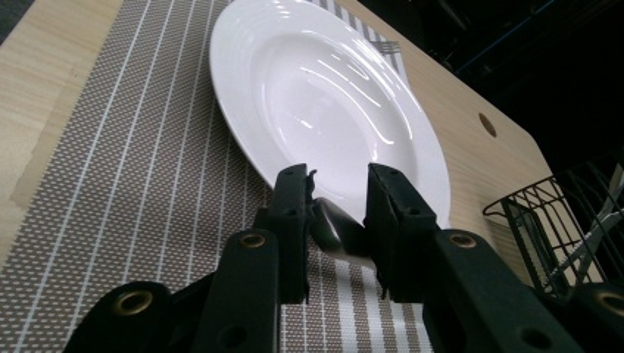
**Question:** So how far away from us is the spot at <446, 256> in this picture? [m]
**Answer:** 0.066

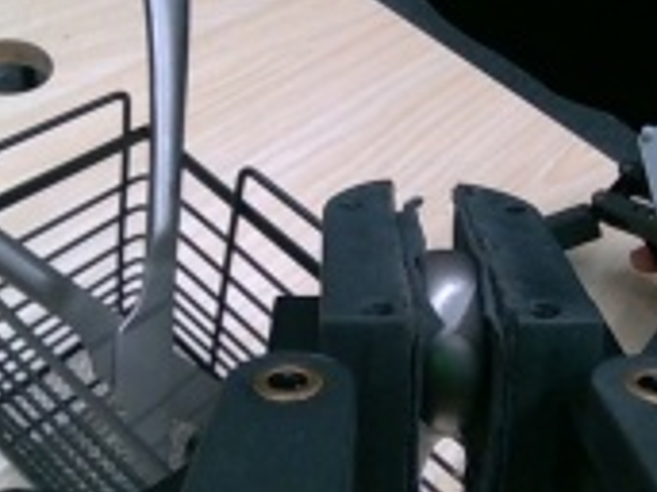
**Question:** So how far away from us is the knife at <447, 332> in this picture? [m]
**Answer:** 0.091

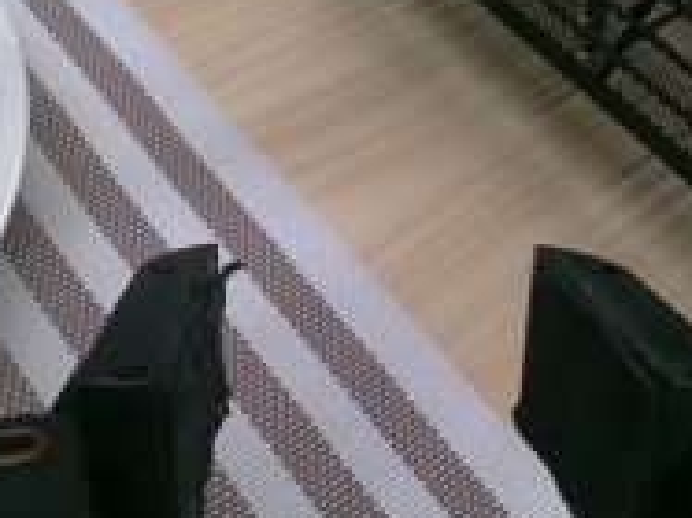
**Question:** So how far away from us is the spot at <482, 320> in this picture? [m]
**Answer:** 0.203

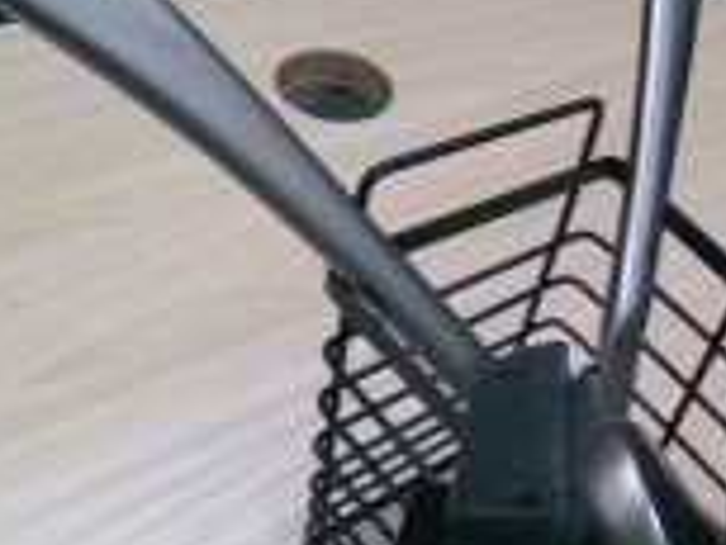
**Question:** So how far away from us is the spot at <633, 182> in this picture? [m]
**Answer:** 0.220

